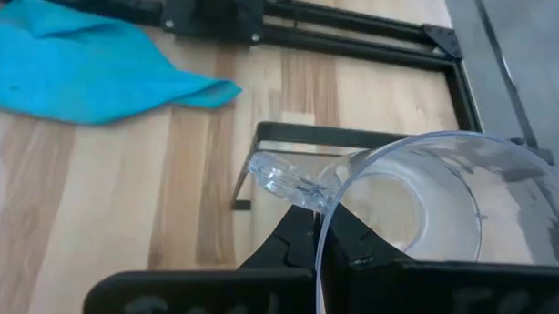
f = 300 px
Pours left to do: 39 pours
The point at pixel 285,181 and the surface at 163,140: which of them is farther from the lens?
The surface at 163,140.

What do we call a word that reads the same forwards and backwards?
a palindrome

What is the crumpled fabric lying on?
The crumpled fabric is lying on a wooden surface.

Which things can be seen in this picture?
clear plastic container, blue cloth, black frame, black gripper, wooden surface

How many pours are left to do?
There are 39 pours left to do.

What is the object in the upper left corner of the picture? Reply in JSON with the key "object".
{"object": "blue cloth"}

Depth comparison between the surface at 196,46 and the surface at 198,200: which is farther?
The surface at 196,46.

distance from camera to the surface at 158,155? Give it in cm. No need to be exact.
Around 32 centimetres.

Give the depth of the surface at 240,45 relative to the camera. Give it in cm. No need to be exact.
Around 40 centimetres.

